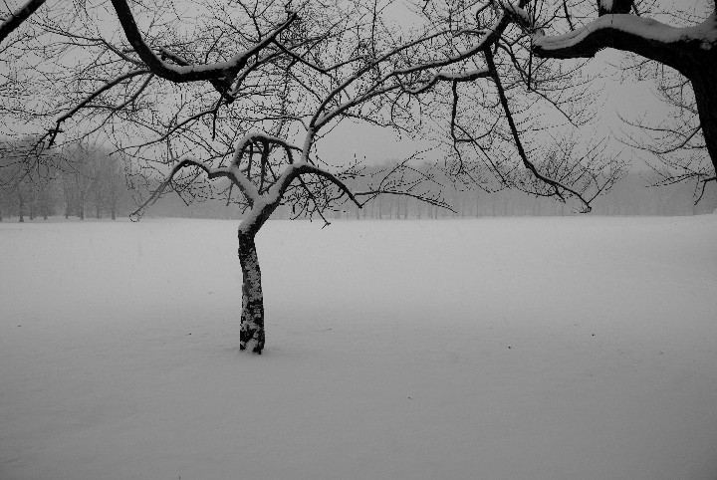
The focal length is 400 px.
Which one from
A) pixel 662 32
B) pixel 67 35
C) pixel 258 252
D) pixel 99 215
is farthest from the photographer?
pixel 99 215

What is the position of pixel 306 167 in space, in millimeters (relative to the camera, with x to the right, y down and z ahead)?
(-960, -1326, 7301)

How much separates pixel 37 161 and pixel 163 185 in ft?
6.33

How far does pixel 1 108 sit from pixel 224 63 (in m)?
4.59

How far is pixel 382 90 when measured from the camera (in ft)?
23.0

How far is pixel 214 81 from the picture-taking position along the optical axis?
4848 mm

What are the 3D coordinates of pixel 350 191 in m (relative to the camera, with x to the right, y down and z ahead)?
(-0.16, -0.90, 7.41)

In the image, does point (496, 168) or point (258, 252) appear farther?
point (258, 252)

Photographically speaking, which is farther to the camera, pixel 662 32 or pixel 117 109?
pixel 117 109

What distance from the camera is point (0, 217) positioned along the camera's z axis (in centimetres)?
4909

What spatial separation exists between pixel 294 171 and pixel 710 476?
6.76 m

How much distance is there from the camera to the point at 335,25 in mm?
6465

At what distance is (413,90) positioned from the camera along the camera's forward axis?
6895mm

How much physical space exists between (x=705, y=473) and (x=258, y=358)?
20.3 feet

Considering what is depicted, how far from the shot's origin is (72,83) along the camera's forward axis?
720 cm

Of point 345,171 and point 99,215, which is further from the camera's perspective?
point 99,215

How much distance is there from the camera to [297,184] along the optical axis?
26.5 feet

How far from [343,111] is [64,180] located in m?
58.0

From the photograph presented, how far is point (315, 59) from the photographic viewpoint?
716cm

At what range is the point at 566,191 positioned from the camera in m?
7.39

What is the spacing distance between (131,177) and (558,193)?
820 centimetres

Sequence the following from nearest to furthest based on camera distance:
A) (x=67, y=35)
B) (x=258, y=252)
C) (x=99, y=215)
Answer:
(x=67, y=35) < (x=258, y=252) < (x=99, y=215)

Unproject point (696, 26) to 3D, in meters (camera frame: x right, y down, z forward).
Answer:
(2.70, -1.70, 3.17)
